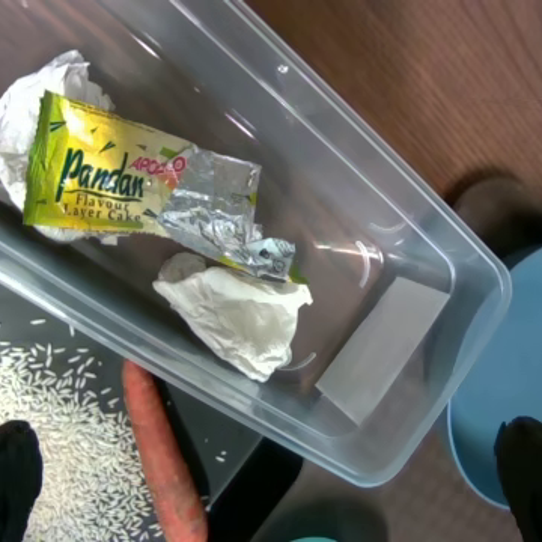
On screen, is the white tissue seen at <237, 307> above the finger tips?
Yes
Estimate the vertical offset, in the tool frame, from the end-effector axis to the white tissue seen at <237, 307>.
6.0 cm down
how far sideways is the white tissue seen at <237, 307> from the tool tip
1.5 cm left
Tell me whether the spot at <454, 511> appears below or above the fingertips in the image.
Below
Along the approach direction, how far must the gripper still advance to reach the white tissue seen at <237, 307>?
Approx. 15.6 cm
